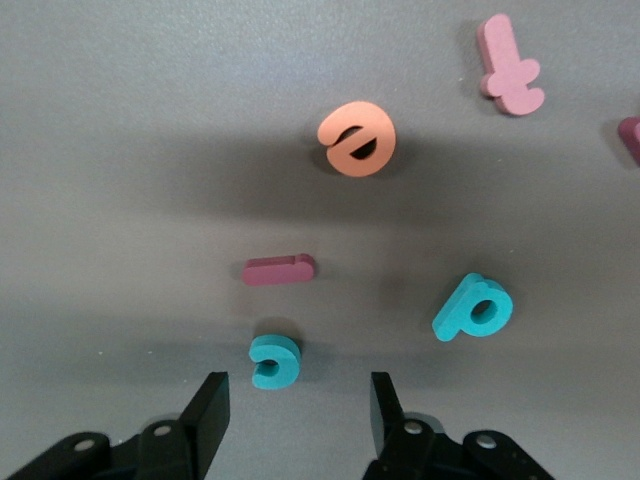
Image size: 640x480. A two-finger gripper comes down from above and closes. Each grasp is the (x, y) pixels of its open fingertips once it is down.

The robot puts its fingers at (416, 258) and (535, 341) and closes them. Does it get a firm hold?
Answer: Yes

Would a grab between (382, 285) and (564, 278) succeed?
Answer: No

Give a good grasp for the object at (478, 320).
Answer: [[428, 288], [513, 332]]

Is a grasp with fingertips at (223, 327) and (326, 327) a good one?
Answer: No

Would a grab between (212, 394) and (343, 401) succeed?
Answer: No

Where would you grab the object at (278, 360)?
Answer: [[229, 363], [324, 352]]

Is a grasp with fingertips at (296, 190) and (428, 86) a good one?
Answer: Yes

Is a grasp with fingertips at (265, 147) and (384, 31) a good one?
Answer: No

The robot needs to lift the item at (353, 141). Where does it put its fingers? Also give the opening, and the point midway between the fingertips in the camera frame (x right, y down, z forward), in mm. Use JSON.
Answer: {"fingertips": [[311, 184], [407, 88]], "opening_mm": 47, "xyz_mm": [12, -38, 138]}

